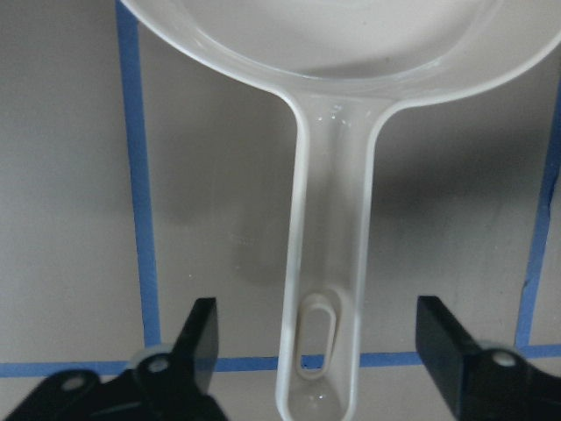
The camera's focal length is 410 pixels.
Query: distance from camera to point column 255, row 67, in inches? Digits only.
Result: 8.4
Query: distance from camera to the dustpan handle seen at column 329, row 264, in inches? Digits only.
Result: 8.0
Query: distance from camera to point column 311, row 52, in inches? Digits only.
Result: 8.4
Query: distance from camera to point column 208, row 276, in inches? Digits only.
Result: 9.6
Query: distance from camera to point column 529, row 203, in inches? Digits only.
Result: 9.9
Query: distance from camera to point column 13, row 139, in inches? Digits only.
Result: 8.5
